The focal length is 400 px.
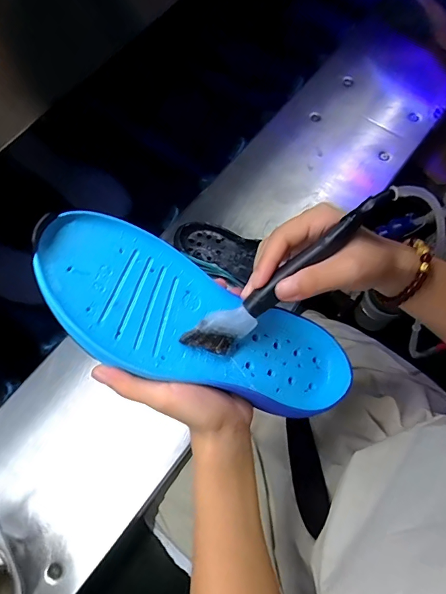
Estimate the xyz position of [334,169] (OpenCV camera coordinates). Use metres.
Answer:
(0.197, -0.225, 0.707)

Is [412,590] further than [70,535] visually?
No

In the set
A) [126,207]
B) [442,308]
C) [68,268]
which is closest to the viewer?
[68,268]

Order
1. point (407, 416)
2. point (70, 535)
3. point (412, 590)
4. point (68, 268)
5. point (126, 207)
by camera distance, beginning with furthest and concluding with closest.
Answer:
point (126, 207), point (70, 535), point (407, 416), point (68, 268), point (412, 590)

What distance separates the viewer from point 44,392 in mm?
570

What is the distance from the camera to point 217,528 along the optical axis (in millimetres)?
290

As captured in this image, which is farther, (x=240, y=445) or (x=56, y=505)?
(x=56, y=505)

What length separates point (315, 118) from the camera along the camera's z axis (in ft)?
2.438

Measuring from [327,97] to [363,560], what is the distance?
0.750m

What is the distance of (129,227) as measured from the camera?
28.5 cm

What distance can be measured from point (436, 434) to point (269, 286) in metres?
0.176

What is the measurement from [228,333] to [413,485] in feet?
0.525

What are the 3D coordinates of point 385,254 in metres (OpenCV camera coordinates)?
(0.118, -0.031, 0.289)

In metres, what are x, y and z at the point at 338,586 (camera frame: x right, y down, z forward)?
(0.071, 0.178, 0.246)

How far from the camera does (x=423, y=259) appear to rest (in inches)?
12.13

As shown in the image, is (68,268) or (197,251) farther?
(197,251)

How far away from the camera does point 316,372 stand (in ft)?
1.137

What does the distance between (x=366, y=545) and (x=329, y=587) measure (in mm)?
36

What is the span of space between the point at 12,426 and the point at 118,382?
1.255 feet

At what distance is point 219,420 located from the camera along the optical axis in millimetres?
285

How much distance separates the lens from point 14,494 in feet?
1.700

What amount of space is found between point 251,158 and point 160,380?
0.519m

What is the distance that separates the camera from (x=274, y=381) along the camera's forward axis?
1.062 feet
